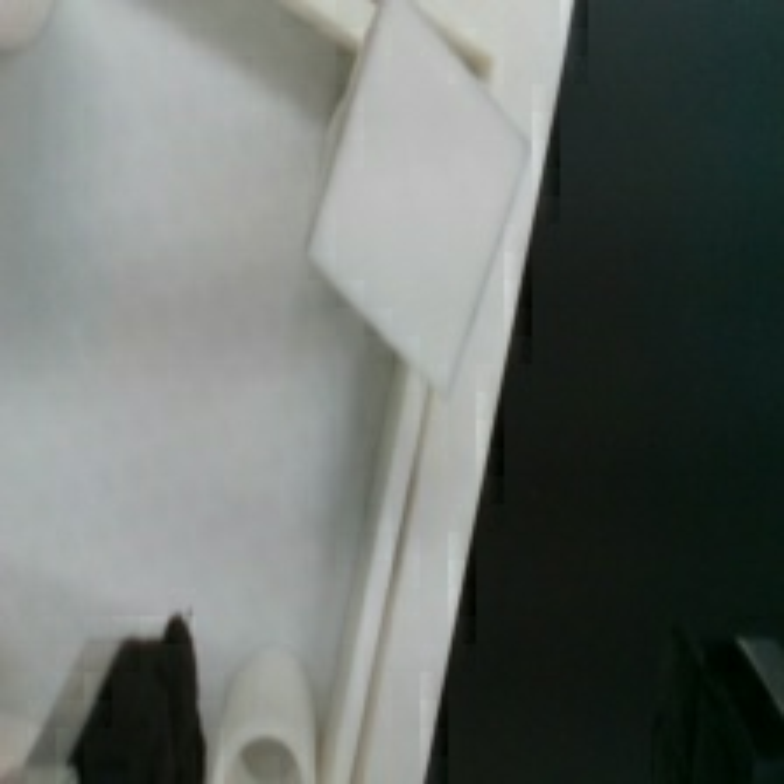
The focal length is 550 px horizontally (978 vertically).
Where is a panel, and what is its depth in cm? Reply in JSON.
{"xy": [176, 421], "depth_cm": 18.6}
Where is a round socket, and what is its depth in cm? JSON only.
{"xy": [264, 719], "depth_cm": 17.6}
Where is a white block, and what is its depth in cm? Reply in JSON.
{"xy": [421, 211], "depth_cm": 10.0}
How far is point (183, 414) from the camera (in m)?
0.186
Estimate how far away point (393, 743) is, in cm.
18.2
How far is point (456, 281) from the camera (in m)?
0.102
